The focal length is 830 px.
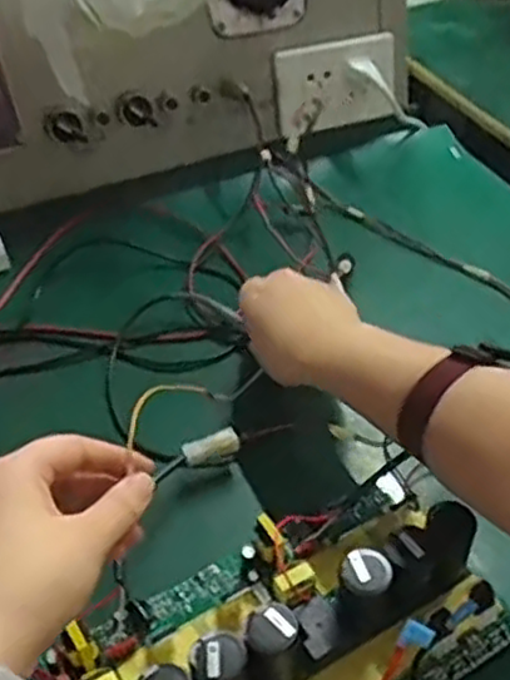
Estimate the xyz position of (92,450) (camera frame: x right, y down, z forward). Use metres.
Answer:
(-0.079, 0.055, 0.414)

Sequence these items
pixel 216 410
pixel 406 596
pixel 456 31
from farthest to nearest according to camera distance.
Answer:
pixel 456 31
pixel 216 410
pixel 406 596

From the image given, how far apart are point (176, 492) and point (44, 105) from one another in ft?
1.11

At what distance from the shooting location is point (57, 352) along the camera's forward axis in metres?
0.64

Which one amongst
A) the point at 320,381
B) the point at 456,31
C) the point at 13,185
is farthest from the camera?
the point at 456,31

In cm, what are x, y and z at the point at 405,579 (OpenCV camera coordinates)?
(8.4, 13.4, 44.8)

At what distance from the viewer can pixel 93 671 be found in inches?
17.22

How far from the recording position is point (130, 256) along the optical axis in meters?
0.71

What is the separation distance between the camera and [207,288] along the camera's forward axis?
0.70m

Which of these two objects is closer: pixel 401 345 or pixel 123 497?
pixel 123 497

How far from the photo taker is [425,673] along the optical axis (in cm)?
44.8

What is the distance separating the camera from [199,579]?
49.9 centimetres

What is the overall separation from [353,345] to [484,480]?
128 mm

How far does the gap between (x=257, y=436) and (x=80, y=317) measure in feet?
0.65

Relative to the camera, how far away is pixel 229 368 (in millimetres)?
611

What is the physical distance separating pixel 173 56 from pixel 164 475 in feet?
1.16

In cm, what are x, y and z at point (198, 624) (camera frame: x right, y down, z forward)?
(-3.3, 16.7, 47.8)

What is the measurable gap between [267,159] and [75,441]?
1.209 feet

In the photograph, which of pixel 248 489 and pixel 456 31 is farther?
pixel 456 31

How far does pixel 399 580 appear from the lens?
0.45m

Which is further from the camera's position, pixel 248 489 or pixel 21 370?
pixel 21 370

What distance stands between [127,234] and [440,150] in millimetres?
313

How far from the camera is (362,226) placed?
0.72 m
